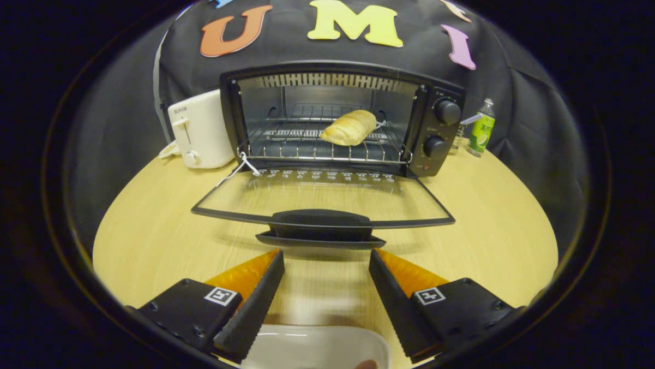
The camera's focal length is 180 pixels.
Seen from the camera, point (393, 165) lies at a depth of 24.7 centimetres.
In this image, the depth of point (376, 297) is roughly 12.6 centimetres.
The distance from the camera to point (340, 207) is 22.3 centimetres.
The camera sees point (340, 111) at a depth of 38.3 centimetres.
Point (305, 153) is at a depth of 25.8 centimetres.
